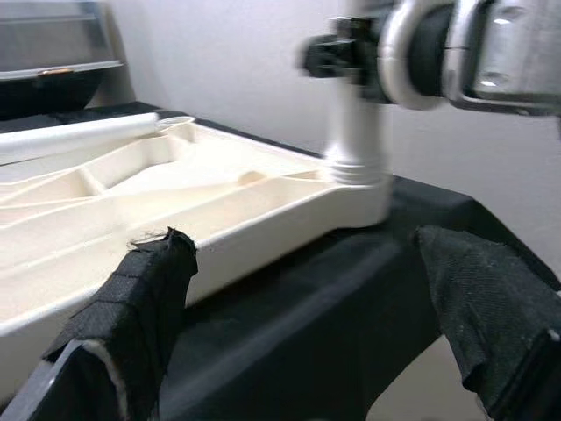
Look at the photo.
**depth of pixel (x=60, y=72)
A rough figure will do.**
82 cm.

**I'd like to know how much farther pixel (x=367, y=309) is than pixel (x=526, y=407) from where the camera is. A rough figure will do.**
18 cm.

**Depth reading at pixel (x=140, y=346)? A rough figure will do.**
7 cm.

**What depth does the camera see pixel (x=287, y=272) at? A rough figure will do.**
26 cm.

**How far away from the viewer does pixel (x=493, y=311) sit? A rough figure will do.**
7 cm.

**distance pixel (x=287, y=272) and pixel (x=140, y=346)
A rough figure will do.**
19 cm.

